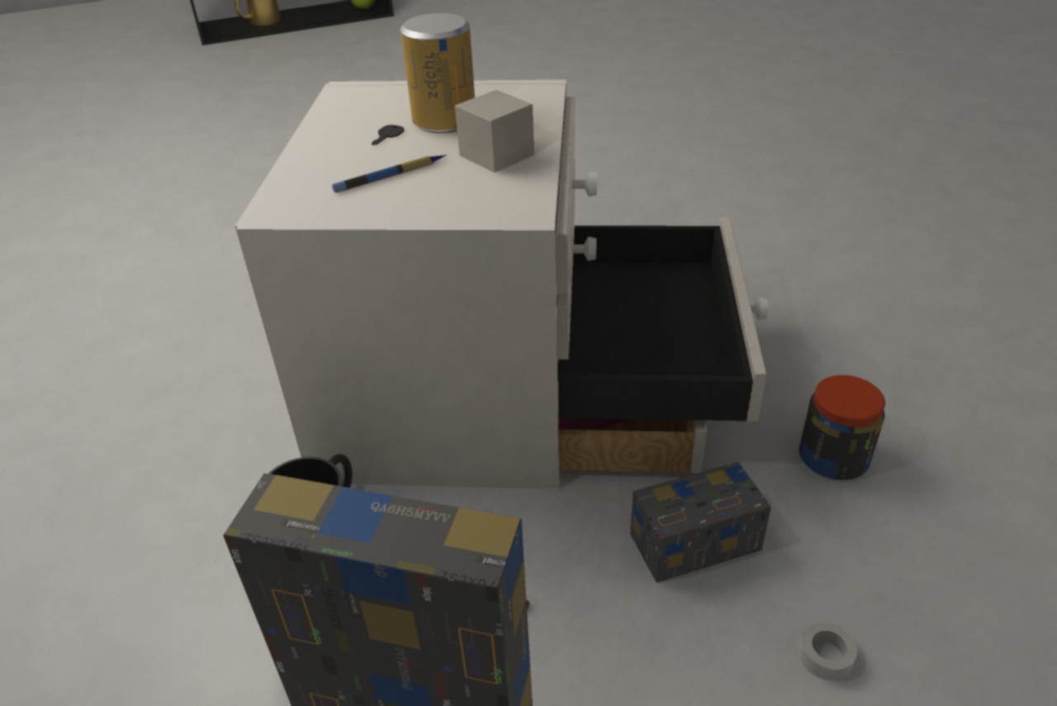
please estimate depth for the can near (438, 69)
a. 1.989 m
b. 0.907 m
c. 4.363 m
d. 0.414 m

b

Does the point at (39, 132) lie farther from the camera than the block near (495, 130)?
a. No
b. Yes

b

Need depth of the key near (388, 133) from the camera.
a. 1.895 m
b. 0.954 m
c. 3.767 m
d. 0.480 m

b

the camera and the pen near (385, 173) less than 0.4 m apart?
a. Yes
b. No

b

